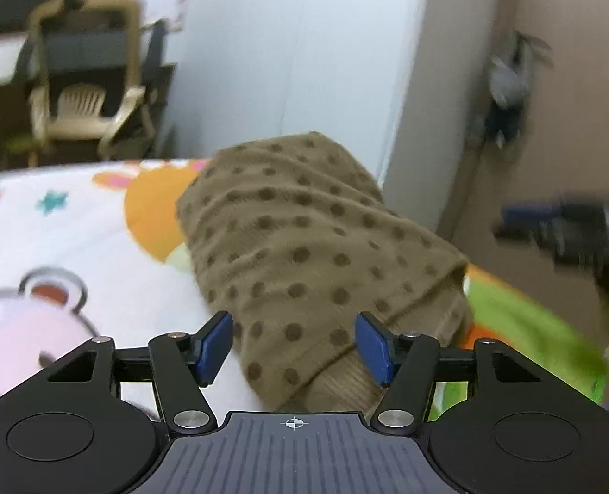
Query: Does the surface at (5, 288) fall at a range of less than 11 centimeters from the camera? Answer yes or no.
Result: No
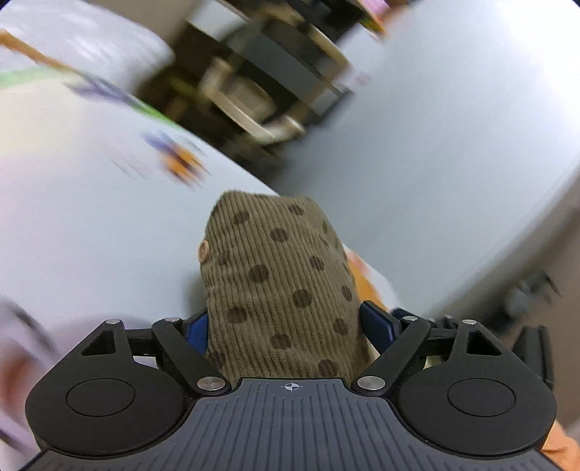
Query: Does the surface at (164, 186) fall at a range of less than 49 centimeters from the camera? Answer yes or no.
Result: Yes
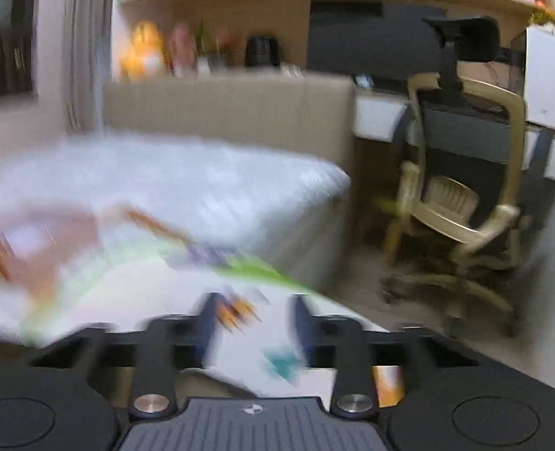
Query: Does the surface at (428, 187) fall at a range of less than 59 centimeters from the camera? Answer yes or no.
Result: No
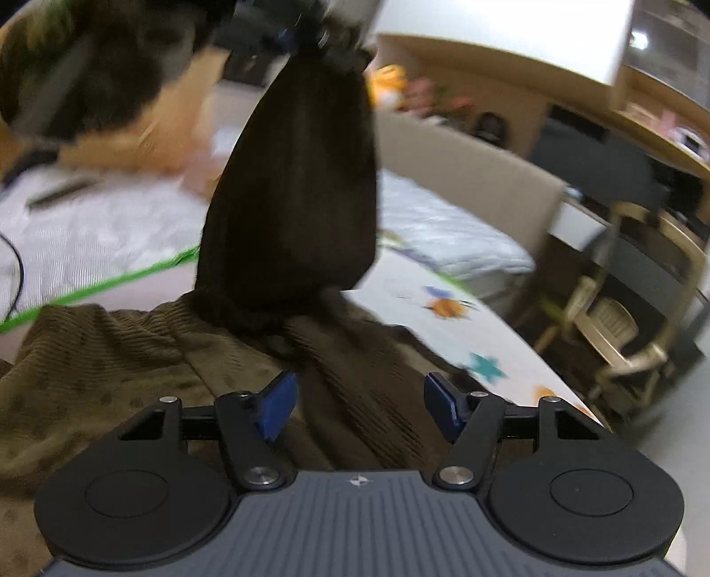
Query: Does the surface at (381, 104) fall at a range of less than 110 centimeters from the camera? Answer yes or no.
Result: No
